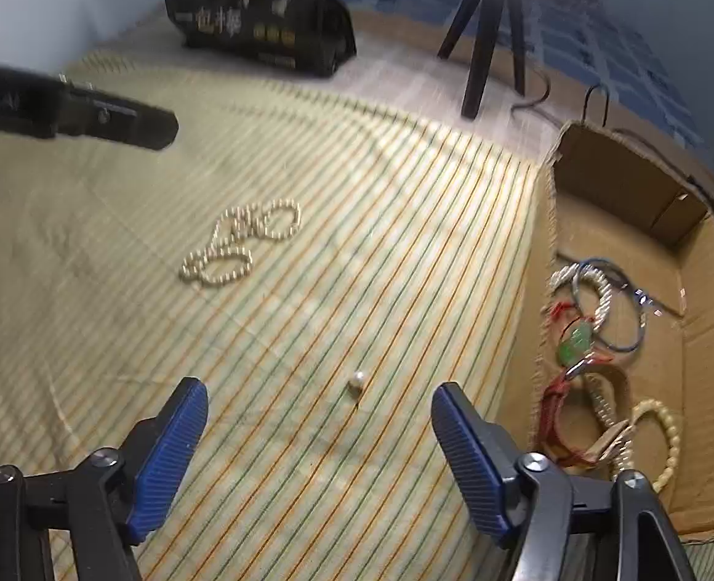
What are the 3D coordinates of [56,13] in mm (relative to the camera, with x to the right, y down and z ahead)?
(-412, -396, 293)

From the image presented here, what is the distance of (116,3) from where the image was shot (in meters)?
0.38

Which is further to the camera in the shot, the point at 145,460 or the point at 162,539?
the point at 162,539

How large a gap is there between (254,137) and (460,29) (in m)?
0.27

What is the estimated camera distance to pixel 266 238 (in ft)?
0.77

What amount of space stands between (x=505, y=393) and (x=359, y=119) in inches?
9.46

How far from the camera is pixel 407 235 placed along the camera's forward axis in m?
0.24

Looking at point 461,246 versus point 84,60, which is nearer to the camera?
point 461,246

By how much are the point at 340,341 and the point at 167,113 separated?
144 millimetres

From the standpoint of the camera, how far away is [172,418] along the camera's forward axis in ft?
0.28

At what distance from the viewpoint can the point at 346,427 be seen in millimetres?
183

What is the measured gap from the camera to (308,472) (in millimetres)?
170

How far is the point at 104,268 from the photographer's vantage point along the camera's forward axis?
215 millimetres

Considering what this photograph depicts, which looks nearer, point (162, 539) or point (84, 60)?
point (162, 539)

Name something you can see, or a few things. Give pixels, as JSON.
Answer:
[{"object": "beaded bracelet", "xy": [658, 445]}]

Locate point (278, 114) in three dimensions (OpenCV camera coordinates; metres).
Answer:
(-0.065, -0.151, 0.297)

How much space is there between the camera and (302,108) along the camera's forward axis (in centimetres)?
30.4

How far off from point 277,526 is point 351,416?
0.223ft
